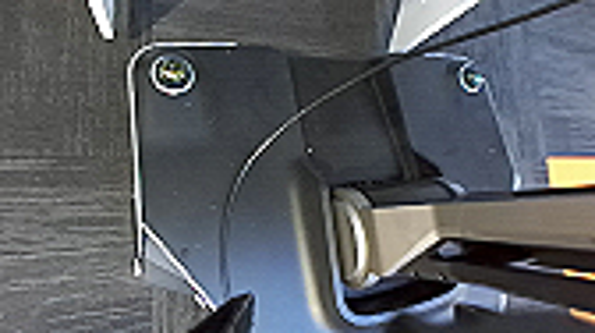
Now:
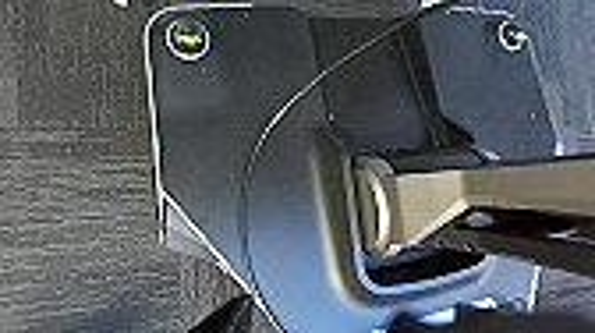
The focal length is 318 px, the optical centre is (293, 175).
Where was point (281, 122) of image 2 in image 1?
[263, 154]
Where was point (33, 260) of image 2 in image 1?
out of view
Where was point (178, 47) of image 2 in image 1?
[164, 83]
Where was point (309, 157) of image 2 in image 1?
[289, 189]
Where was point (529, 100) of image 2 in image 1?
[488, 137]
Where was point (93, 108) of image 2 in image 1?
[68, 136]
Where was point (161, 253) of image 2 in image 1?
[133, 286]
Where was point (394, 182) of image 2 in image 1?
[372, 214]
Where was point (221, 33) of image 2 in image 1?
[205, 70]
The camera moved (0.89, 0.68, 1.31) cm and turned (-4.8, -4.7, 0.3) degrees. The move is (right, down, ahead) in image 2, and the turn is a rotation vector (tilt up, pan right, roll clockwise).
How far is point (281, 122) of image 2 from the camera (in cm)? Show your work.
Same point in image 1: (263, 154)
Lens distortion: small
Without the rotation = (263, 154) rotated by (4.8, 4.7, -0.3) degrees = (289, 127)
Shift in x = 289 - 281 = 8 px, too small to triangulate
Estimated depth ~ 42.8 cm
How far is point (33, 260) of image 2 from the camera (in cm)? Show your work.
Same point in image 1: out of view, so can't triangulate
Estimated depth ~ 57.9 cm
